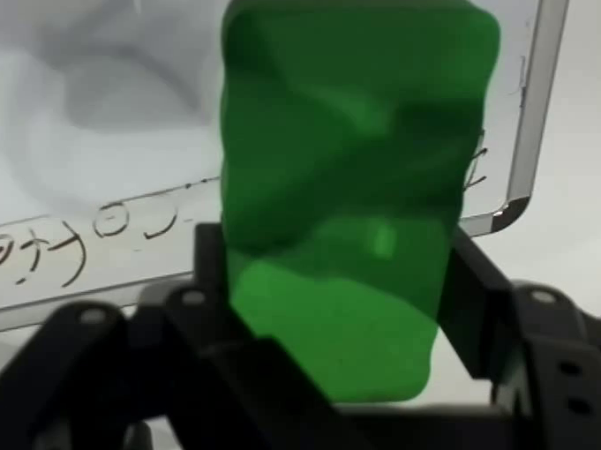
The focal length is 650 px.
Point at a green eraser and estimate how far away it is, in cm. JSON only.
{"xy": [360, 67], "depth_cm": 13.5}
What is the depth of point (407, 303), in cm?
15.7
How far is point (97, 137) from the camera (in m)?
0.28
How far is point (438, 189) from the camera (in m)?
0.15
